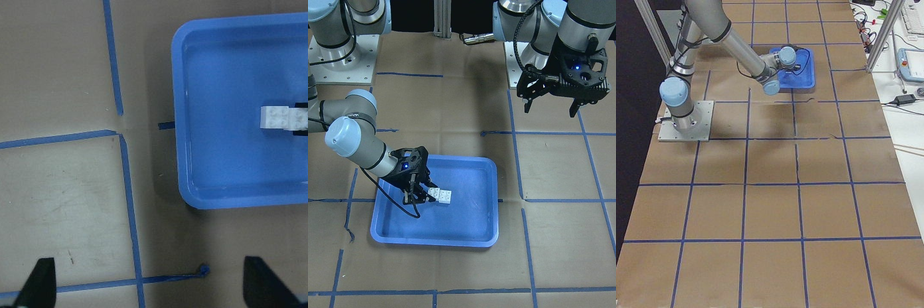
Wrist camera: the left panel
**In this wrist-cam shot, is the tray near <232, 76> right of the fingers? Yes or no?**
yes

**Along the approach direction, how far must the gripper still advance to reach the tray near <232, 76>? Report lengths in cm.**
31.0

